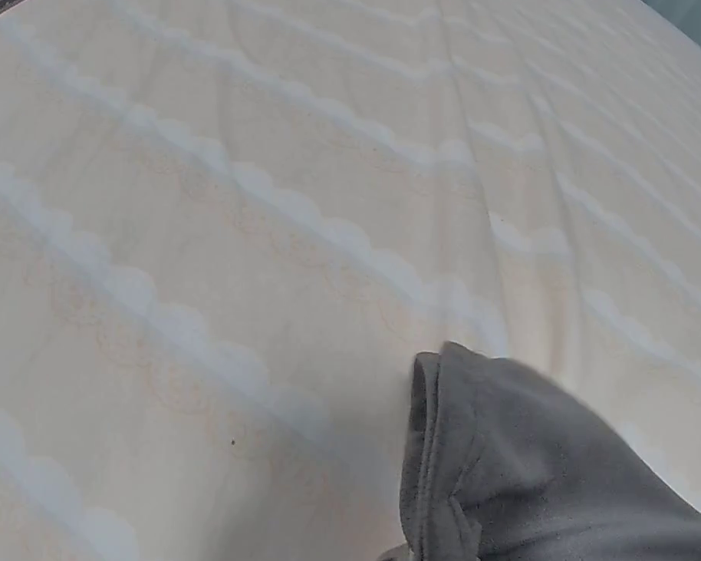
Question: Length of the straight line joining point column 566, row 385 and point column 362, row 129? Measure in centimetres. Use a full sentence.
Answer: distance from point column 566, row 385 to point column 362, row 129 is roughly 17.6 centimeters

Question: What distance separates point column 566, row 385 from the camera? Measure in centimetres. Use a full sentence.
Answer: The camera sees point column 566, row 385 at a depth of 16.0 centimeters.

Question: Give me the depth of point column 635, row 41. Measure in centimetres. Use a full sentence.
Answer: The estimated depth of point column 635, row 41 from the camera is 50.8 centimeters.

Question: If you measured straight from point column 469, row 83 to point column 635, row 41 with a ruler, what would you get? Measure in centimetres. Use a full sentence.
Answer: As the crow flies, point column 469, row 83 to point column 635, row 41 is 50.0 centimeters.

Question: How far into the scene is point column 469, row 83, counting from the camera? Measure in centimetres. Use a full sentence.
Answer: By my estimate, point column 469, row 83 is 27.7 centimeters from the camera.

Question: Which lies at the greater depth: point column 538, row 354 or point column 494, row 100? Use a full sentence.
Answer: Comparing how far point column 538, row 354 and point column 494, row 100 are from the camera, the farther is point column 494, row 100.

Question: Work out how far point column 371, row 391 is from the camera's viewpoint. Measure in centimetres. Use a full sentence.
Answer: The depth of point column 371, row 391 is 14.9 centimeters.

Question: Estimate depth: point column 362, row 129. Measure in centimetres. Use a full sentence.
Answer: The distance from the camera to point column 362, row 129 is 22.7 centimeters.

